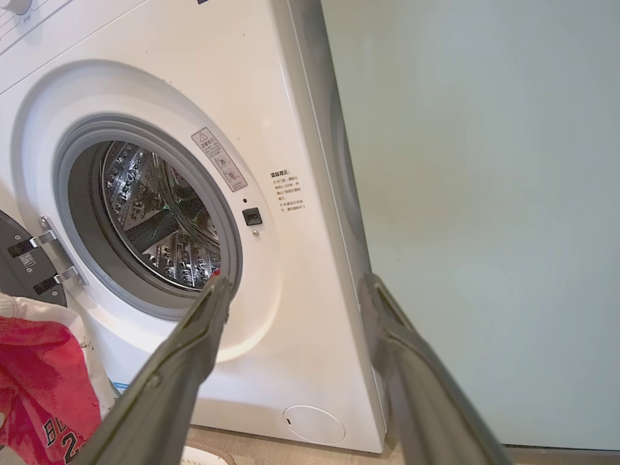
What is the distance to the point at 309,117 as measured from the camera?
1.030 feet

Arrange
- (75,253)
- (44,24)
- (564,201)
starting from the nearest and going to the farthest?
(564,201), (44,24), (75,253)

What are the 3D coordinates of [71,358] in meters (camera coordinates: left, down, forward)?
(0.196, 0.103, 0.242)

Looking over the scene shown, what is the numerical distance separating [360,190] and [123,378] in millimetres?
657

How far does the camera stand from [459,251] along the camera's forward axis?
343 mm

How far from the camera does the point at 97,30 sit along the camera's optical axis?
323 millimetres

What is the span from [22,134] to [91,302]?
316 mm

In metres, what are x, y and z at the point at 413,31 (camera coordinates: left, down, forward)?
(-0.088, -0.171, 0.266)

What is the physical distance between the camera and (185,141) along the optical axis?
0.371m

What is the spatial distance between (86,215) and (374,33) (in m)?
0.522

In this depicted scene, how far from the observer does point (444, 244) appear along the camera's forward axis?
0.343m

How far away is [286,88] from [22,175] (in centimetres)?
47.4

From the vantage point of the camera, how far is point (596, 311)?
0.338 m

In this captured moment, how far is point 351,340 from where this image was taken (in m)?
0.427

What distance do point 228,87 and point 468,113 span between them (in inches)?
9.03

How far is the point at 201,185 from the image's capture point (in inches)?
15.35

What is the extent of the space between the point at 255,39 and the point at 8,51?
349 millimetres

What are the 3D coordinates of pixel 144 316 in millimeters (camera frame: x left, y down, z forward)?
(303, 154, 557)

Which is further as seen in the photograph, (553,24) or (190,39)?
(190,39)

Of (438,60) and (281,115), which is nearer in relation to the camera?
(438,60)

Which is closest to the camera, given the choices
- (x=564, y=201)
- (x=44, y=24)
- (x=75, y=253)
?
(x=564, y=201)

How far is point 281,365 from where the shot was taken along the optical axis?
49.3 centimetres

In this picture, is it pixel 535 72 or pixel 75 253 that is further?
pixel 75 253
